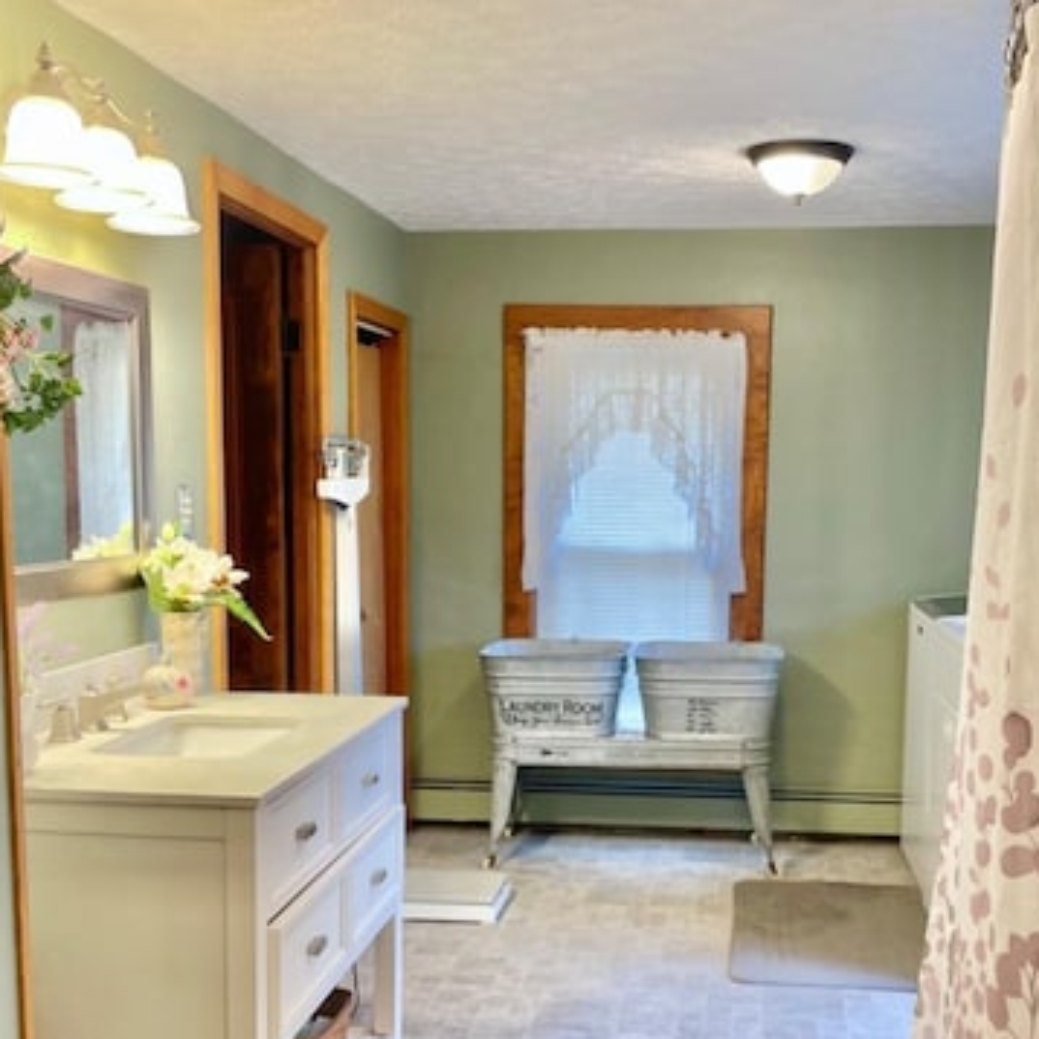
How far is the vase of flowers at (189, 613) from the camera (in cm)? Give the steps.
Endpoints: (173, 527), (174, 702)
True size ≈ 36.3 cm
Apparent size = √((174 − 173)² + (702 − 527)²) = 175 px
Focal length ≈ 1350 px
Depth = focal length × true size / apparent size = 1350 × 36.3 / 175 = 280.0 cm
